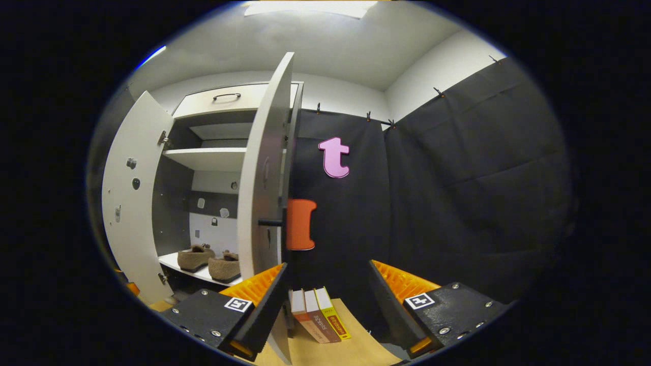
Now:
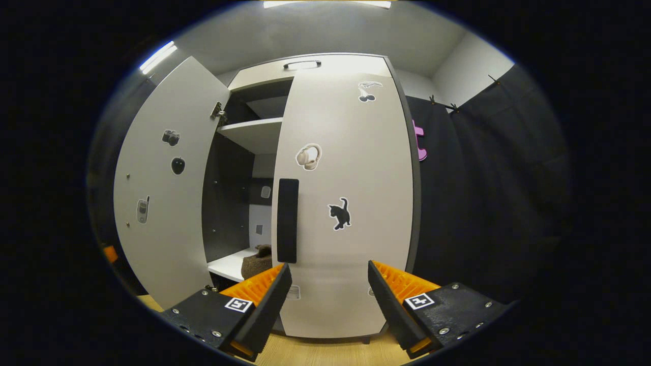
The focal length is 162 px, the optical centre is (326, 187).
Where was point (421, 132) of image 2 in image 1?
[346, 150]
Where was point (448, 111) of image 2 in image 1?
[384, 127]
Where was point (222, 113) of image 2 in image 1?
[166, 139]
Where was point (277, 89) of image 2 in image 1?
[206, 119]
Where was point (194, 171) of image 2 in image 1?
[146, 187]
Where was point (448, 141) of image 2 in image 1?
[375, 158]
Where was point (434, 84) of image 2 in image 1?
[385, 98]
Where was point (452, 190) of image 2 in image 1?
[373, 205]
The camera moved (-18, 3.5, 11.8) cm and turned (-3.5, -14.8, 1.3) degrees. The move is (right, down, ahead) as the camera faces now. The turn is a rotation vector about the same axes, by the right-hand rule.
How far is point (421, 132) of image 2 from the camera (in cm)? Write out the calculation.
In image 1: (346, 150)
Lens distortion: too large to triangulate
Depth by eye ≈ 75.0 cm
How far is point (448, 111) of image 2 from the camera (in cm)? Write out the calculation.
In image 1: (384, 127)
Lens distortion: too large to triangulate
Depth by eye ≈ 77.7 cm
